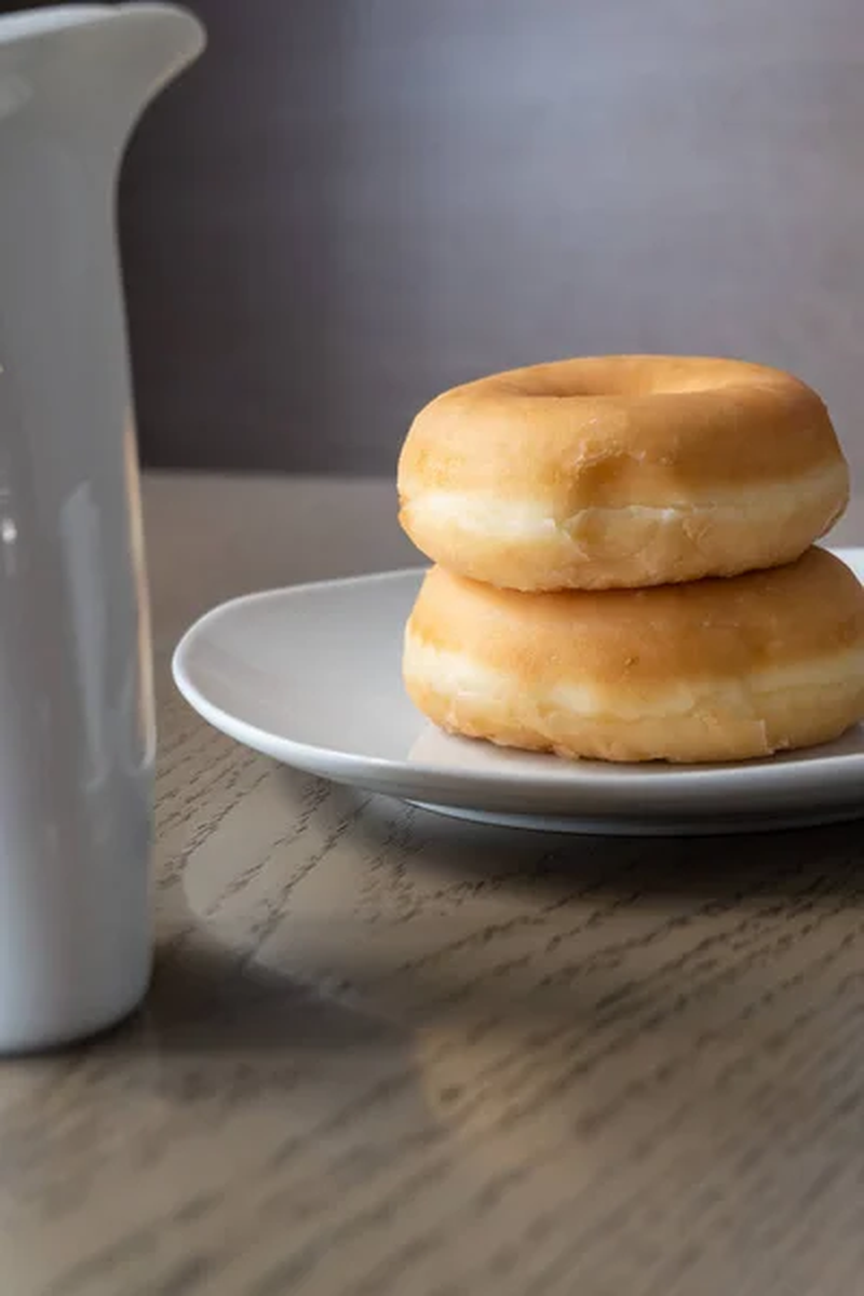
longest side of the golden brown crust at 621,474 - 9 cm.
